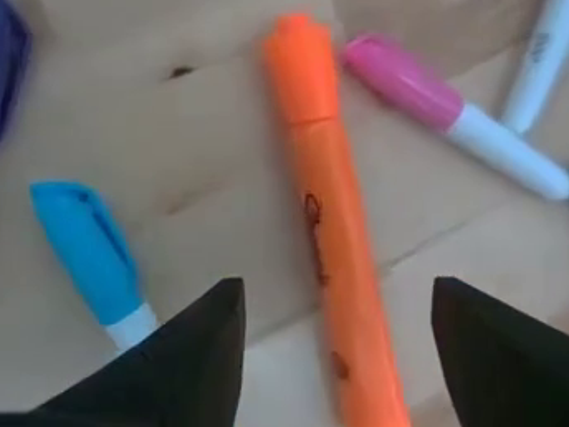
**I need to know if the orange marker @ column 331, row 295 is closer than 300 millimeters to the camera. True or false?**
True

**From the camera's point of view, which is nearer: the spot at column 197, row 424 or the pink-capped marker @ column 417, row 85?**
The spot at column 197, row 424

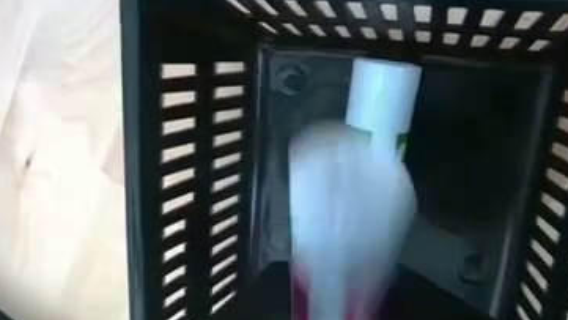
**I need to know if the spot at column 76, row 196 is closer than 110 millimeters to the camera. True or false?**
False

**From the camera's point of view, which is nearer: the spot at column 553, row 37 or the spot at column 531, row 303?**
The spot at column 553, row 37

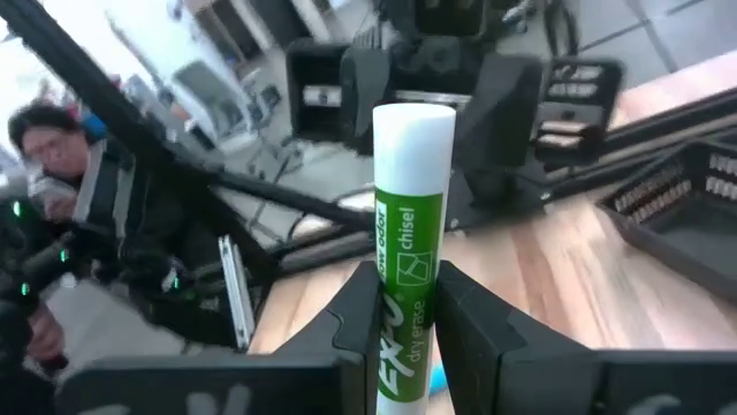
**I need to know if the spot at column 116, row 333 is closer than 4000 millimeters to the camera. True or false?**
True

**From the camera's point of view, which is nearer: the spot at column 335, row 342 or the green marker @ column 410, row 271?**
The spot at column 335, row 342

